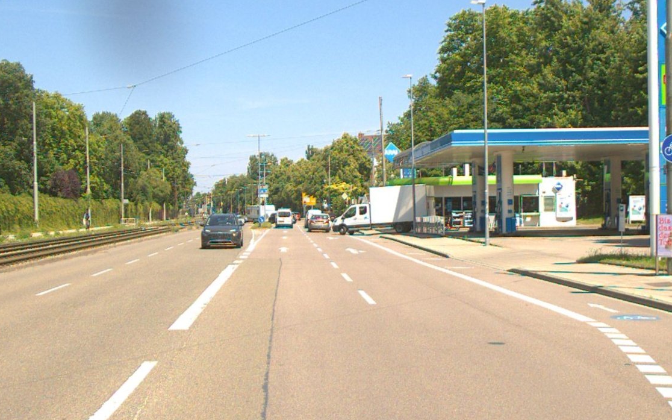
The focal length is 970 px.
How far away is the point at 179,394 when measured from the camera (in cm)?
794

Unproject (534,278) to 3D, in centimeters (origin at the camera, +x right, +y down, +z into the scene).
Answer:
(490, 160, 2417)

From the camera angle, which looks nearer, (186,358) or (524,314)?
(186,358)

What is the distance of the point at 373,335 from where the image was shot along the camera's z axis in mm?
12089

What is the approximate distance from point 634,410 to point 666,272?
15.3 meters

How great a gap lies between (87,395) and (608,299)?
40.8 feet

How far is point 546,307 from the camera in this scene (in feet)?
54.3

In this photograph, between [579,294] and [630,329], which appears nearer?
[630,329]

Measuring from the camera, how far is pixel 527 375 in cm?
935

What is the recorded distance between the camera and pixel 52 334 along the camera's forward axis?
1234cm

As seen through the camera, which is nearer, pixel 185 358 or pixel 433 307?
pixel 185 358

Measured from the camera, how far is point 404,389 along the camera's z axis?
8373mm

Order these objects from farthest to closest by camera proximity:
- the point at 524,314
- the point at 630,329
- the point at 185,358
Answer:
the point at 524,314, the point at 630,329, the point at 185,358

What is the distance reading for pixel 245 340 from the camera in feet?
38.2

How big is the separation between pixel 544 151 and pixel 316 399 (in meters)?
51.5

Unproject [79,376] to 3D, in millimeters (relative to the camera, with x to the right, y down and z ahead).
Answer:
(-2359, 1464, 8886)

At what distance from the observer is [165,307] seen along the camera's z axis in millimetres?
15883

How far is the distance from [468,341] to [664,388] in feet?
10.7

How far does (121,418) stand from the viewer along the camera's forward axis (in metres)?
6.93

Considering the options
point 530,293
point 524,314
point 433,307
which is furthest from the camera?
point 530,293

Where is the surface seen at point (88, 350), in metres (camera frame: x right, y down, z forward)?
(-2.76, 1.49, 10.79)

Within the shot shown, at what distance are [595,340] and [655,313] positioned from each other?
3810mm

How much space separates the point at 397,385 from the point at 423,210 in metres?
63.5
